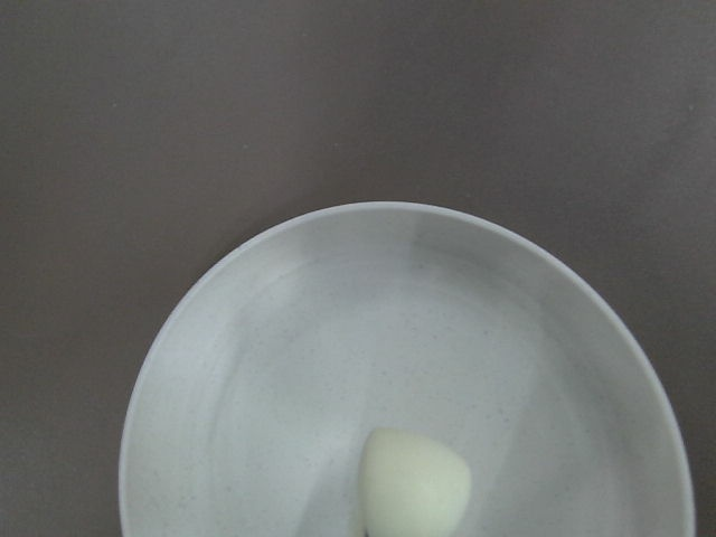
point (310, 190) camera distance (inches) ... 9.0
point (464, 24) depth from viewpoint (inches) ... 8.9
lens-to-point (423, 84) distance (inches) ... 8.9
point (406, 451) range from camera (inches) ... 7.8
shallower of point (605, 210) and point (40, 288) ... point (605, 210)
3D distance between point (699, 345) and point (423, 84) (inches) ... 5.8
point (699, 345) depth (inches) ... 7.3
